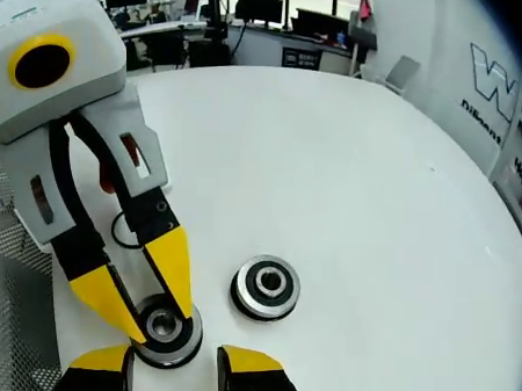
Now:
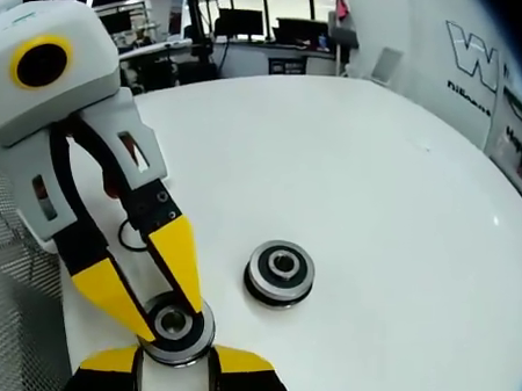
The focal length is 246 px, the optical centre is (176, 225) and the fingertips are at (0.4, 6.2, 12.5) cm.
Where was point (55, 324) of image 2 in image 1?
[44, 304]
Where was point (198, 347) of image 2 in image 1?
[186, 349]
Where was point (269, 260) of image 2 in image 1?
[257, 276]
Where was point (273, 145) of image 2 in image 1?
[278, 148]
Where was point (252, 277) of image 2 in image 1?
[238, 291]
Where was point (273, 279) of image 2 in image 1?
[258, 295]
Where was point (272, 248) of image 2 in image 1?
[261, 264]
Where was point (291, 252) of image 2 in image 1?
[280, 269]
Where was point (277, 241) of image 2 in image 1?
[268, 256]
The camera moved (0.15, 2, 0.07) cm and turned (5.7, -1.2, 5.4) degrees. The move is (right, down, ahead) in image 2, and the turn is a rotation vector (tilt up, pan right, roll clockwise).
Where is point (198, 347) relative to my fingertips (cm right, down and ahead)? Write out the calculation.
Match in image 1: (186, 349)
Lens distortion: too large to triangulate
Depth by eye ≈ 11.5 cm
Right of the camera ≈ 1.1 cm
Down from the camera ≈ 6.2 cm
From the fingertips = (right, down, depth) - fingertips = (1.1, 6.2, 11.5) - (0.4, 6.2, 12.5) = (0.7, 0.0, -1.0) cm
Between the fingers? yes
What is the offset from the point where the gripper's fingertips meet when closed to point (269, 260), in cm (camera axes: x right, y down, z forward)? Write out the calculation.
Match in image 1: (257, 276)
Lens distortion: small
Corrected for the turn = (257, 276) rotated by (-5.7, 1.2, -5.4) degrees = (271, 294)
Parallax in y = 294 - 260 = 34 px
Pixels from centre = 294 - 225 = 69 px
Depth = (focal length * move down - pixels from centre * move ahead) / parallax = (246 * 2 - 69 * 0.07) / 34 = (492 - 4.83) / 34 = 487.17 / 34 = 14.3 cm
Right of the camera ≈ 5.8 cm
Down from the camera ≈ 2.2 cm
From the fingertips = (right, down, depth) - fingertips = (5.8, 2.2, 14.3) - (0.4, 6.2, 12.5) = (5.4, -4.0, 1.8) cm
Between the fingers? no
